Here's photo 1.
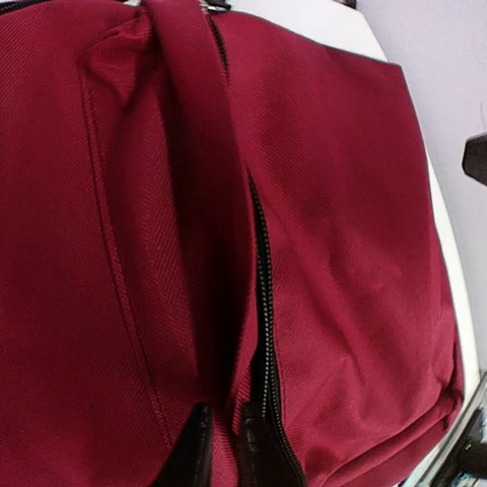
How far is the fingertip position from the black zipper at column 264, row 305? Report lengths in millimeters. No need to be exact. It's 37 mm.
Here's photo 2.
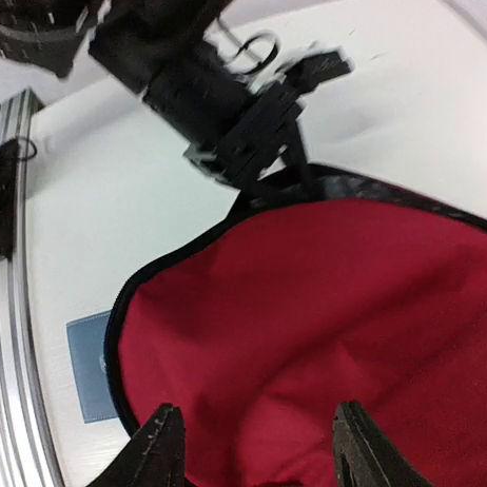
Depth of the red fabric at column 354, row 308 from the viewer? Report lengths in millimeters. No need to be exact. 258 mm from the camera.
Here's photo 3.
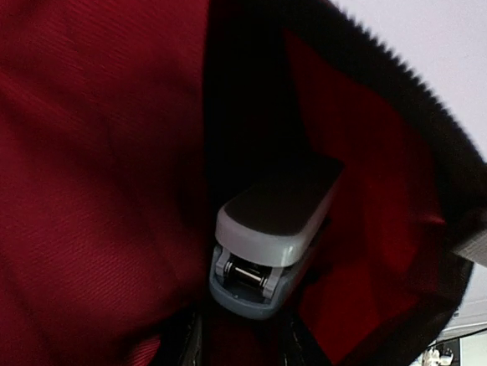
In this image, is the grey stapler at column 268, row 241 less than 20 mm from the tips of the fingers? nope
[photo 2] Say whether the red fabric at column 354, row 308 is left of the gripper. nope
